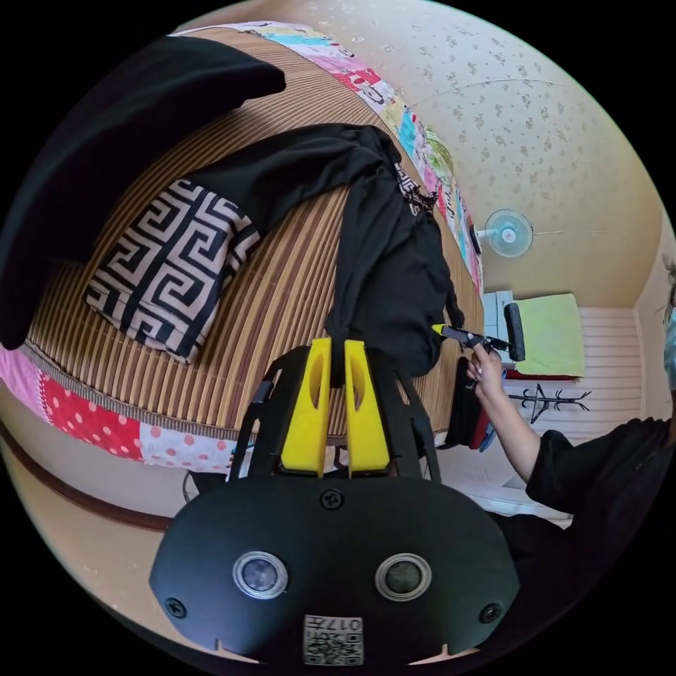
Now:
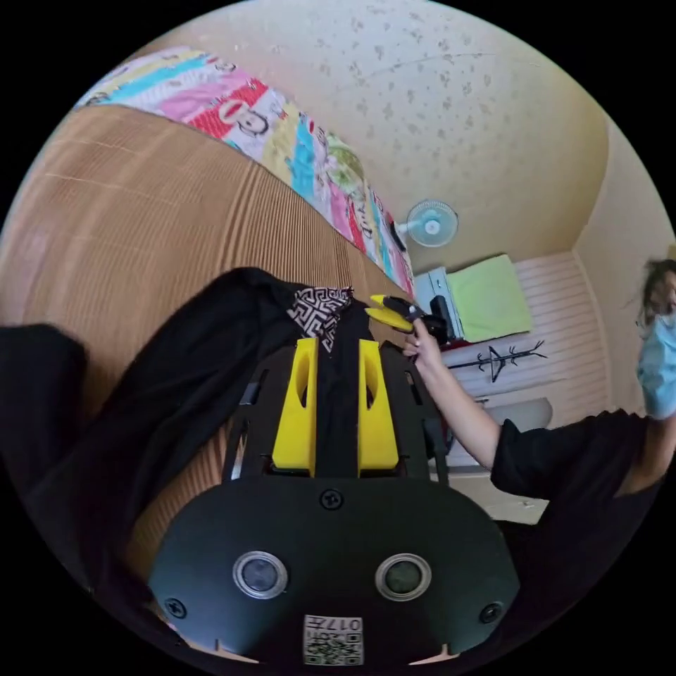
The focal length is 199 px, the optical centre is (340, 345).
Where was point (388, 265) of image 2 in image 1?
[463, 251]
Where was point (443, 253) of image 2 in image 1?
[514, 275]
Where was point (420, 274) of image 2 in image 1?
[488, 292]
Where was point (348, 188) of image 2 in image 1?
[439, 172]
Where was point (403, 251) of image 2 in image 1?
[477, 253]
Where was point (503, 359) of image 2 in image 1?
[547, 401]
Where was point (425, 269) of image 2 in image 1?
[493, 289]
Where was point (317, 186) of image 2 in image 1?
[416, 156]
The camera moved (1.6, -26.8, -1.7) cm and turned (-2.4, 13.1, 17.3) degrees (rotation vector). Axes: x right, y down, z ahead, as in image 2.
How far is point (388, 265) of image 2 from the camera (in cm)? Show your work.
In image 1: (463, 251)
Lens distortion: too large to triangulate
Depth ≈ 96.7 cm
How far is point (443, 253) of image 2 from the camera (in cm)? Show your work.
In image 1: (514, 275)
Lens distortion: too large to triangulate
Depth ≈ 189.7 cm
